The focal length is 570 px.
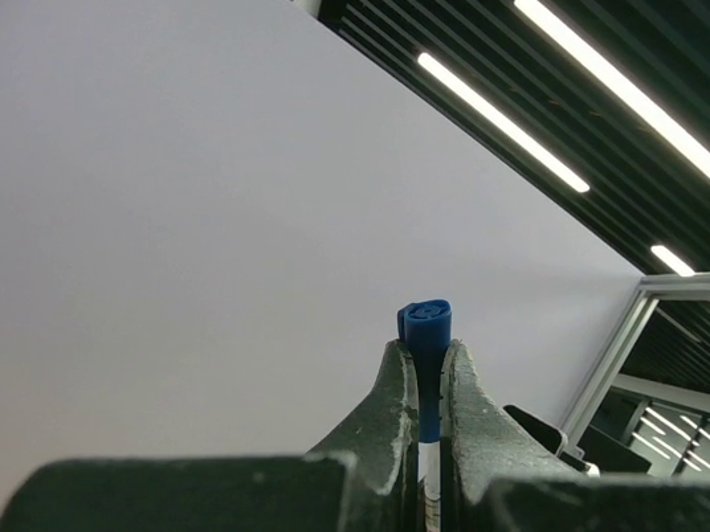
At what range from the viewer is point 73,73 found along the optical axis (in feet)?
2.621

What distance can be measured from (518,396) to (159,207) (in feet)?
1.933

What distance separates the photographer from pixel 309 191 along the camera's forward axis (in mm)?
836

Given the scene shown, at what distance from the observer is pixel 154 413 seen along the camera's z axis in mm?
793

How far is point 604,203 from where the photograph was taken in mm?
3069

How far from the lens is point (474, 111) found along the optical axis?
10.098ft

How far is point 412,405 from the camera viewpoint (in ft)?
0.321

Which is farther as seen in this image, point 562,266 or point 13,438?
point 562,266

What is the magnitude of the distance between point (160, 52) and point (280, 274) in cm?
33.9

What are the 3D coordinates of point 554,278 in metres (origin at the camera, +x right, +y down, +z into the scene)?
(0.319, 0.020, 0.884)

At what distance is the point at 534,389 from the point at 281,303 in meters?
0.411

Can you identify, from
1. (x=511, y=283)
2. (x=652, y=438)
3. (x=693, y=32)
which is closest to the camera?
(x=511, y=283)

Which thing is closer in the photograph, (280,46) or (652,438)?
(280,46)

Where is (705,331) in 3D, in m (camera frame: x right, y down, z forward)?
(2.404, 0.449, 3.630)

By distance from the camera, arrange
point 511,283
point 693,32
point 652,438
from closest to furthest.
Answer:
1. point 511,283
2. point 693,32
3. point 652,438

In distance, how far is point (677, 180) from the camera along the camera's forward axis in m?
2.496

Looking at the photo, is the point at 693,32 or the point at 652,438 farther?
the point at 652,438

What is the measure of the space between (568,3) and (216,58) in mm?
1718

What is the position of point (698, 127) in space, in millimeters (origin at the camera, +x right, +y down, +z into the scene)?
(1371, -557, 2128)

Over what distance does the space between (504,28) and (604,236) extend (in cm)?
160.9

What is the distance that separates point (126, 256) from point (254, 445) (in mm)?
307

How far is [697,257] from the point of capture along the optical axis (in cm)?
293.6

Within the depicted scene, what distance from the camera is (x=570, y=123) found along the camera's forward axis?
8.733 ft
